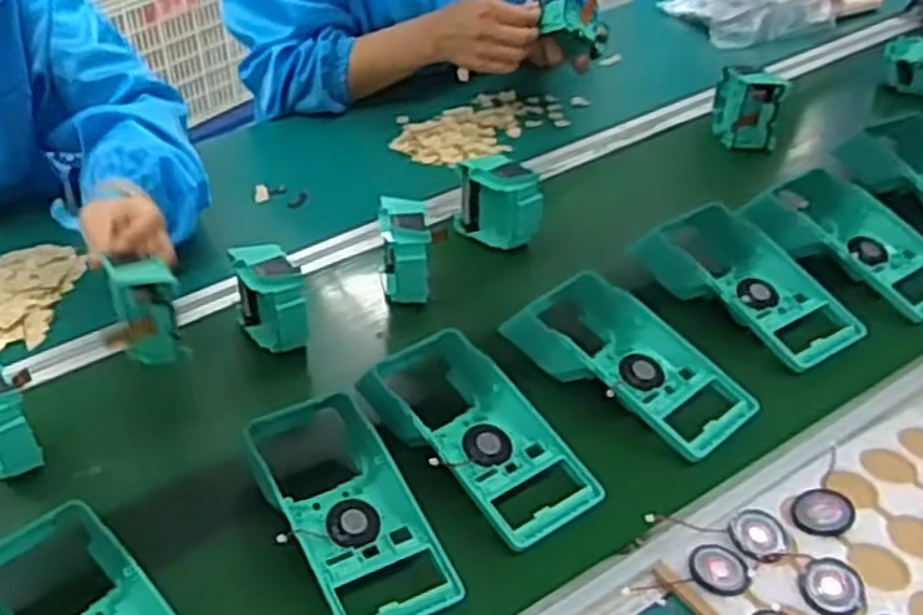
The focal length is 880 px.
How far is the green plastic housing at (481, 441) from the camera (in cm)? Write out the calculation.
Edge pixels: (398, 351), (570, 525)
Physical span ≈ 17.2 cm
Span in pixels = sqrt((570 - 398)^2 + (525 - 351)^2) = 245 px
Distance = focal length * physical span / span in pixels = 880 * 17.2 / 245 = 61.8 cm
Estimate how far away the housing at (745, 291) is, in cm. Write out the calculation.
Edge pixels: (657, 228), (848, 349)
Physical span ≈ 18.9 cm
Span in pixels = sqrt((848 - 657)^2 + (349 - 228)^2) = 226 px
Distance = focal length * physical span / span in pixels = 880 * 18.9 / 226 = 73.6 cm
